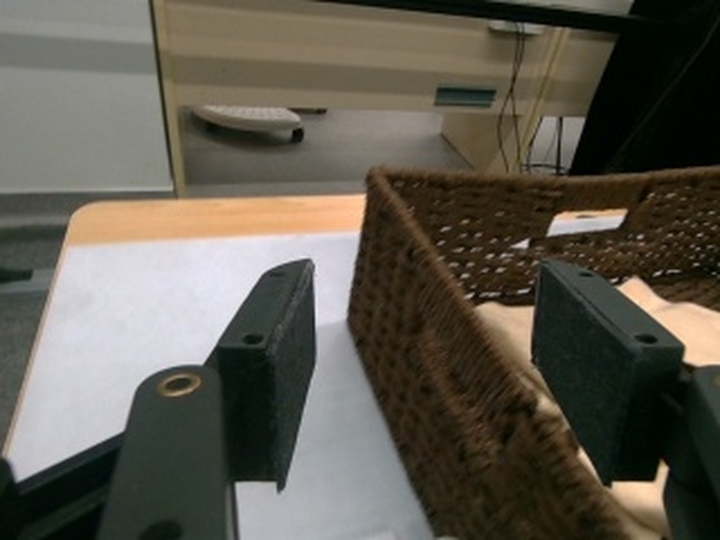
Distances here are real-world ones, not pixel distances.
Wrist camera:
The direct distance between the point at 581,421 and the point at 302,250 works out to 35.0 centimeters.
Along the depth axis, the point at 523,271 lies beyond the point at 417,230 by 13.4 centimeters.
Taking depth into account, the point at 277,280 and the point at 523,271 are 31.3 centimeters apart.
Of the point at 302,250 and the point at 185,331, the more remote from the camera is the point at 302,250.
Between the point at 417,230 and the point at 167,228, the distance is 27.9 centimeters.
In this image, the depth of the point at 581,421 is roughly 8.3 centimeters.
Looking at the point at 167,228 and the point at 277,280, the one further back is the point at 167,228.
